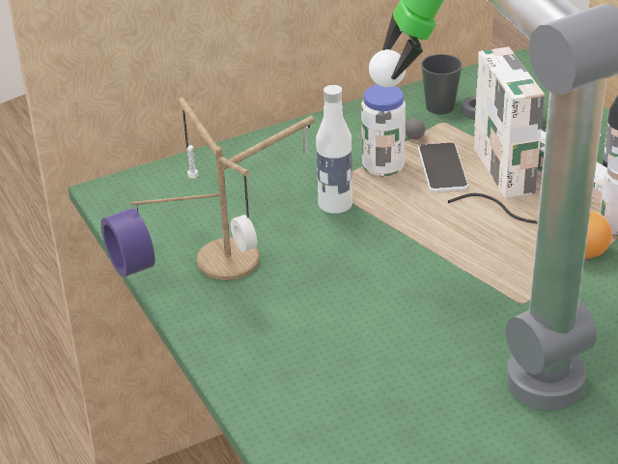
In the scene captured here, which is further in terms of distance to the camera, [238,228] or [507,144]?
[507,144]

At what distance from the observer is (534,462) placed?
71.06 inches

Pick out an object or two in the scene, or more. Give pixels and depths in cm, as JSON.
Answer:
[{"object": "jar", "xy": [383, 130], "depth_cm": 229.7}, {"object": "ball", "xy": [414, 129], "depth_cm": 242.9}]

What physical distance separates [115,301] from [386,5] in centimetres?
83.0

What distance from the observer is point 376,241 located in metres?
2.214

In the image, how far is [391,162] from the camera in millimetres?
2340

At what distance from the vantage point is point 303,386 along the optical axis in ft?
6.362

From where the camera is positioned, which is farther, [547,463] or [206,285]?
[206,285]

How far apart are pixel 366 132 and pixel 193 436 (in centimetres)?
106.8

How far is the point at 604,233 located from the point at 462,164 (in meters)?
0.349

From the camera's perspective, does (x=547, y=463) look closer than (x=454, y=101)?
Yes

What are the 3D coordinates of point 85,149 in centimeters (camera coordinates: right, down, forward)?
(-42.8, -15.8, 250.7)

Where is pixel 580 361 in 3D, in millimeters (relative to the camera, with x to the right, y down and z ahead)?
(397, 188, 1913)

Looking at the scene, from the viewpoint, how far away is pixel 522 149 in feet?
7.354

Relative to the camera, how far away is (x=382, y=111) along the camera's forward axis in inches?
89.71

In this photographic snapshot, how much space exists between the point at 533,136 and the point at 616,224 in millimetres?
204

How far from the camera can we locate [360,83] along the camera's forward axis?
2741 mm

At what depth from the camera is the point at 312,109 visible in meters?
2.718
